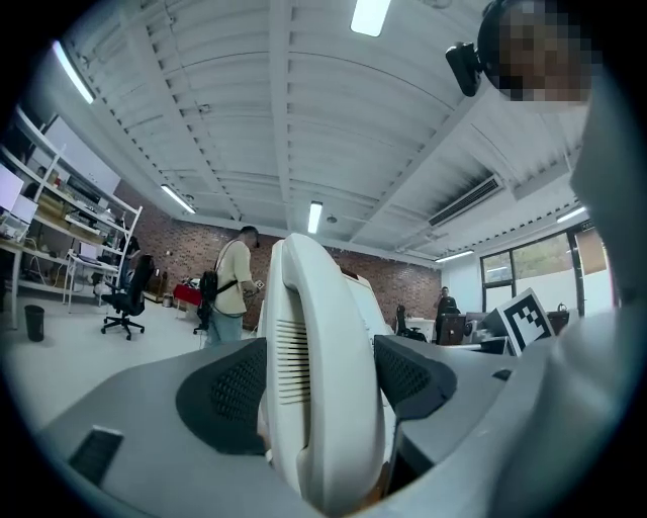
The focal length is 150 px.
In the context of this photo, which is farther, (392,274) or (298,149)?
(392,274)

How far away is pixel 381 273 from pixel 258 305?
10.195ft

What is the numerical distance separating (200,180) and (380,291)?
4.736 m

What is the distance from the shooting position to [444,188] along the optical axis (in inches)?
69.36

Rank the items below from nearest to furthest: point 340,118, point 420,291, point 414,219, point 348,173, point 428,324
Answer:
point 340,118 → point 348,173 → point 414,219 → point 428,324 → point 420,291

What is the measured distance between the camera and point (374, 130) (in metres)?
1.271

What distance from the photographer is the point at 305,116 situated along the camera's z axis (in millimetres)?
1235

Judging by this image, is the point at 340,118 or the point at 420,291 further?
the point at 420,291

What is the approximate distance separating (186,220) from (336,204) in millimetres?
4054

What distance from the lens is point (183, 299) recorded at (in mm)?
2239

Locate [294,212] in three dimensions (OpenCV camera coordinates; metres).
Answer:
(-0.612, -0.961, 3.234)

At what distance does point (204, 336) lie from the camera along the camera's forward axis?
6.470 feet

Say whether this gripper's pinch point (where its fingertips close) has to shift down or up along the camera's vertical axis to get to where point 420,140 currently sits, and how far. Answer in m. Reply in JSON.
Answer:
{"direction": "up", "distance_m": 1.313}

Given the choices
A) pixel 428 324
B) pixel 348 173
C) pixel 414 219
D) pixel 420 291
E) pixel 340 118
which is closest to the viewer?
pixel 340 118

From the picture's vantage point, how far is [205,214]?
345.1 cm

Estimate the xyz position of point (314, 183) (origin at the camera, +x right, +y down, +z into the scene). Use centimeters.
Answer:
(-12.2, -115.8, 226.8)

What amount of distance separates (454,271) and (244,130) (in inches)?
225.39

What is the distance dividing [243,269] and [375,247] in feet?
11.431

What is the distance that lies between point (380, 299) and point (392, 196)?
2.579 m

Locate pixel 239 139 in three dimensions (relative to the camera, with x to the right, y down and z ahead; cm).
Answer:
(-107.3, -151.4, 152.1)

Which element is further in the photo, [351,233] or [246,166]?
[351,233]

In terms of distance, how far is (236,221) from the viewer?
355.5cm

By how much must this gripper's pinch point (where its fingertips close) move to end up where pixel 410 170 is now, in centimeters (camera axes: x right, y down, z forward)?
(106.0, -109.8, 143.5)

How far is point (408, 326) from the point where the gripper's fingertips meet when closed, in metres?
3.978

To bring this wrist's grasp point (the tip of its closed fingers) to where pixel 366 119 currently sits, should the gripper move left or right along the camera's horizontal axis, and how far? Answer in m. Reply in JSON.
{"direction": "right", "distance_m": 0.429}

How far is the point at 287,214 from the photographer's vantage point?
3.055 meters

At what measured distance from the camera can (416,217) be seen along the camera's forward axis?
2.560 m
